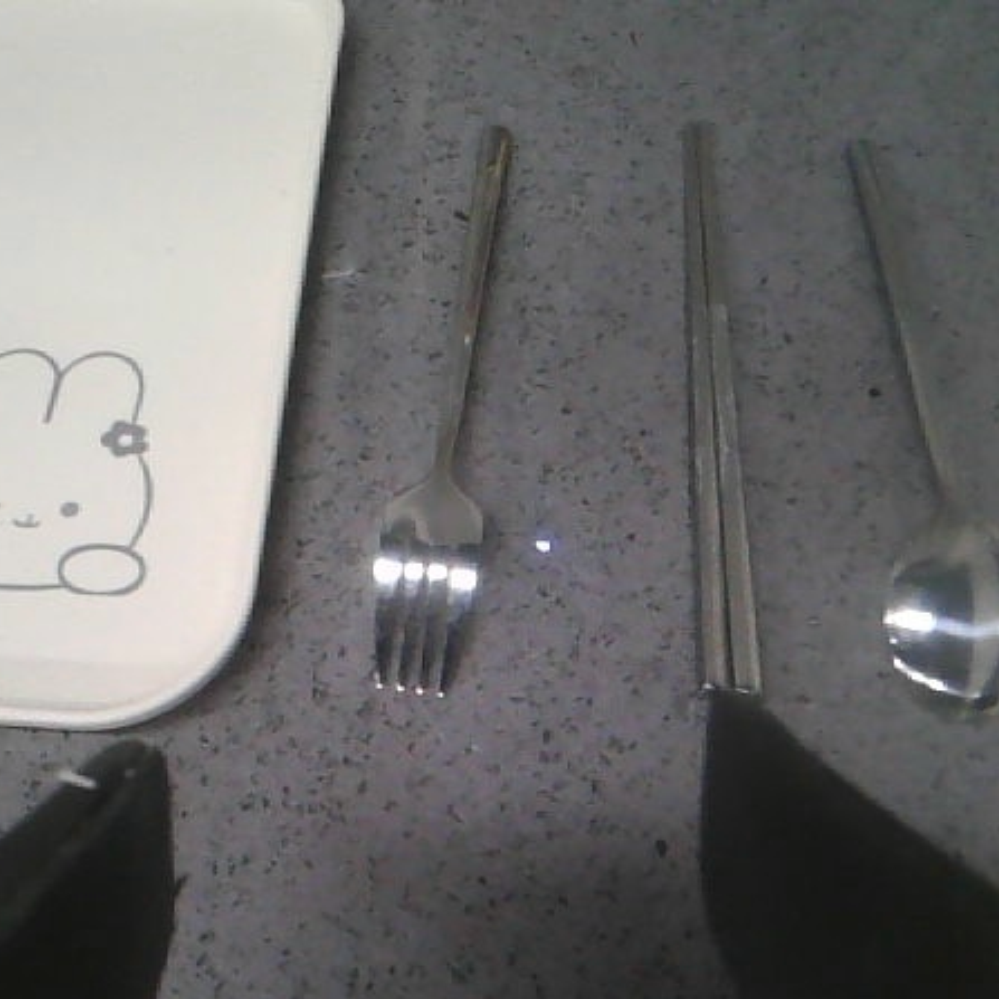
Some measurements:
For a person facing the camera, which one is on their left, the fork located at <432, 526> or the spoon located at <962, 620>?
the spoon
Which way do you tap the spoon located at <962, 620>, right or left in this view, to close the gap between it and the fork located at <432, 526>?
left
